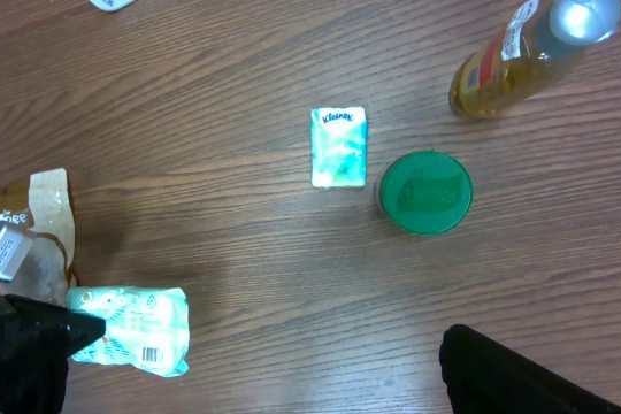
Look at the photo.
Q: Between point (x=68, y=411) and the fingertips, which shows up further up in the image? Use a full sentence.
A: The fingertips are further up in the image.
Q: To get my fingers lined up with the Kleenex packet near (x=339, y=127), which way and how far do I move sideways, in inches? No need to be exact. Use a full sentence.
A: Laterally, the Kleenex packet near (x=339, y=127) lies away from the gripper tips by 3 inches to the right.
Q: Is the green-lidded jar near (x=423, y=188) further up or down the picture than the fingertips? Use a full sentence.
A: The green-lidded jar near (x=423, y=188) is further up in the picture.
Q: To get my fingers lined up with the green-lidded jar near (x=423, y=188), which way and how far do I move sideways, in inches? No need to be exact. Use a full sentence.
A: Laterally, the green-lidded jar near (x=423, y=188) lies away from the gripper tips by 5 inches to the right.
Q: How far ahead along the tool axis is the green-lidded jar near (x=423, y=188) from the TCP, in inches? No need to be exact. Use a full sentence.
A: The along-axis distance from the fingertips to the green-lidded jar near (x=423, y=188) works out to 8 inches.
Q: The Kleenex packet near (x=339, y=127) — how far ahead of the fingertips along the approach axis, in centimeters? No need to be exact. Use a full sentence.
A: To be level with the Kleenex packet near (x=339, y=127), the gripper must still advance 28 centimeters.
